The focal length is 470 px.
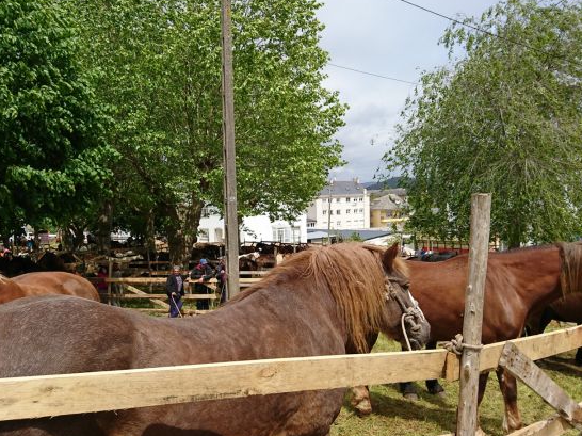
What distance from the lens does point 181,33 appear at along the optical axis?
16.0 metres

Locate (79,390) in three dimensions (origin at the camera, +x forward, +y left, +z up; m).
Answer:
(1.51, 0.71, -0.58)

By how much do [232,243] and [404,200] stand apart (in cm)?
1095

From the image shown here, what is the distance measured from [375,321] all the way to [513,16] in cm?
1399

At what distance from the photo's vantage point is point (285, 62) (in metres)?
18.1

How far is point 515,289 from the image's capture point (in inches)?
231

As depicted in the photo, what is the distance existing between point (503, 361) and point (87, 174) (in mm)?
12710

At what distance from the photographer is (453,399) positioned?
22.2 feet

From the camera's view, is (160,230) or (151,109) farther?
(160,230)

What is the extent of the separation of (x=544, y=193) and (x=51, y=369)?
1345cm

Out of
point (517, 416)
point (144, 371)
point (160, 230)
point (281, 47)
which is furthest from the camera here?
point (160, 230)

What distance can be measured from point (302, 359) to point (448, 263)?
503 cm

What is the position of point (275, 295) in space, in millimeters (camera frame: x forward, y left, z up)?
(3184, 108, -532)

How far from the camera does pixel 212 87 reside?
54.4 ft

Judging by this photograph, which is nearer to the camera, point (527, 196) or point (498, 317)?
point (498, 317)

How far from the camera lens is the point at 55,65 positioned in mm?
12669

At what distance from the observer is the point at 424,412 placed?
246 inches

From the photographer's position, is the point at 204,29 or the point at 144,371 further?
the point at 204,29

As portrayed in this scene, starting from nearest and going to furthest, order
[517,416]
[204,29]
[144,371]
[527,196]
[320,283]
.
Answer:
[144,371] < [320,283] < [517,416] < [527,196] < [204,29]

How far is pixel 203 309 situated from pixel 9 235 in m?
6.50

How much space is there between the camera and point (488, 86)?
45.4 ft

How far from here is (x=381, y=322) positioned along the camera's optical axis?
3762 millimetres

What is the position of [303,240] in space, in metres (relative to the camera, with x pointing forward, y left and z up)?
(64.12, -1.60, -3.10)
